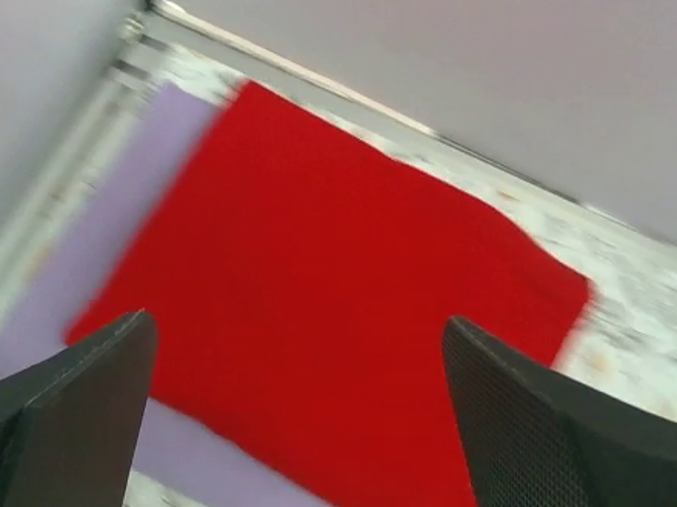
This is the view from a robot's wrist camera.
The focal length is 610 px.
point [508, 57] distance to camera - 384 mm
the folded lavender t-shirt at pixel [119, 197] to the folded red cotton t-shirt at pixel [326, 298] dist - 140 mm
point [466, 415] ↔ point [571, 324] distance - 280 mm
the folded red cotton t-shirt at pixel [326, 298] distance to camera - 362 mm
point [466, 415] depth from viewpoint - 129 mm
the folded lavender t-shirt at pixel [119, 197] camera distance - 358 mm
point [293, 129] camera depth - 393 mm
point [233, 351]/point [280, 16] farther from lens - Point [280, 16]
